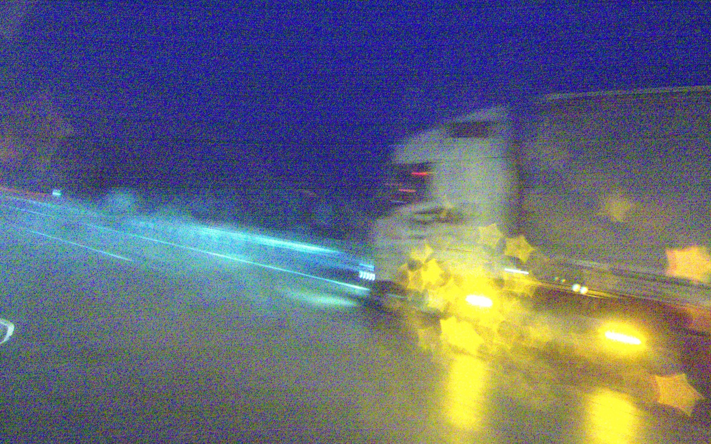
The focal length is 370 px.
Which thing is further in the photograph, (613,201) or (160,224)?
(160,224)

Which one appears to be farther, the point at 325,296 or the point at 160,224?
the point at 160,224

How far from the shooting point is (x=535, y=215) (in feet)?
19.0

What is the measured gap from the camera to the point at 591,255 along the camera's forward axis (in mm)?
5275

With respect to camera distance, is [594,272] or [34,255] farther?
[34,255]

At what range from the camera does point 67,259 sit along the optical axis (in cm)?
859

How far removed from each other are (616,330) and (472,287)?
202 cm

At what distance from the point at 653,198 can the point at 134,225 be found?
26.0 metres

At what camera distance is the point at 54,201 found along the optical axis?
2867cm

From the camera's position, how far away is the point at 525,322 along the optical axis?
5.68 meters

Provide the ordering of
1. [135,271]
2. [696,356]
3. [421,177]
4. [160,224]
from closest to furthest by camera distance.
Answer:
[696,356], [421,177], [135,271], [160,224]

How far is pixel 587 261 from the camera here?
5.36m

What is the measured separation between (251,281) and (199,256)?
403 centimetres

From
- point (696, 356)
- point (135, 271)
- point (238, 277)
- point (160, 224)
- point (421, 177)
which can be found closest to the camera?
point (696, 356)

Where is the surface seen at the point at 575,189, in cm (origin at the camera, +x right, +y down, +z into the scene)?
(329, -62, 551)

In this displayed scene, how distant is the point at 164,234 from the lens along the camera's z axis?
68.9 feet

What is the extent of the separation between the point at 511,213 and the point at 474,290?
1372 millimetres

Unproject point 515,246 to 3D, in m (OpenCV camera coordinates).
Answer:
(2.56, 0.23, 5.90)

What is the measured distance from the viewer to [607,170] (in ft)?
17.4

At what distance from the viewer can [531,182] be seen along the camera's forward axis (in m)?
5.87

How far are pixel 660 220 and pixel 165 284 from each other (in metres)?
8.39

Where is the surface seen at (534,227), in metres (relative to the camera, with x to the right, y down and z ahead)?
(2.80, -0.07, 5.79)

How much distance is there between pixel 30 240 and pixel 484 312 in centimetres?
1265
